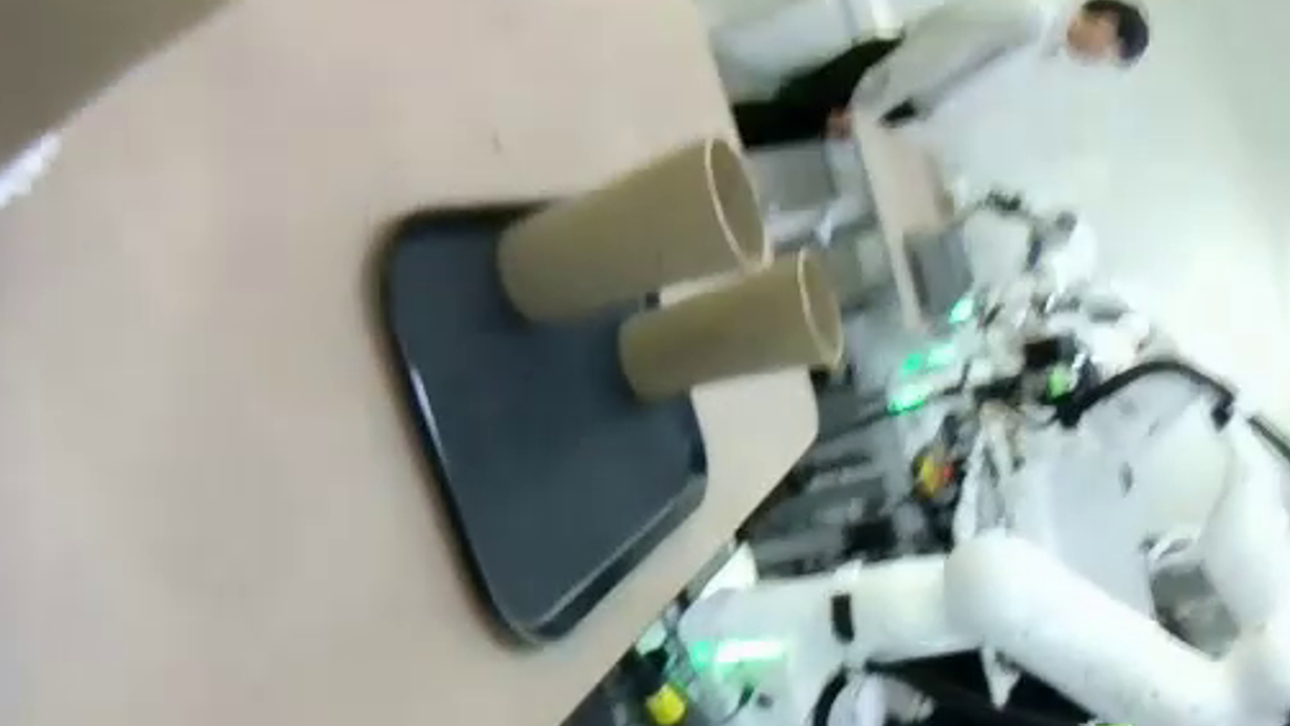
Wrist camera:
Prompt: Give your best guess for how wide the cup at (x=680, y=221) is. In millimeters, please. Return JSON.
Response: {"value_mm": 72}

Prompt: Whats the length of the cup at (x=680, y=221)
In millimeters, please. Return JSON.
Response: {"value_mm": 171}

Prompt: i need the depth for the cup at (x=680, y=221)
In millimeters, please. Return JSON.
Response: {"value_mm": 528}

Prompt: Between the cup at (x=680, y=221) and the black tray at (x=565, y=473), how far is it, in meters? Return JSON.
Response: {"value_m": 0.188}

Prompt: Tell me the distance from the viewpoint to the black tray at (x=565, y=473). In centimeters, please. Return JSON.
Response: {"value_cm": 60.7}

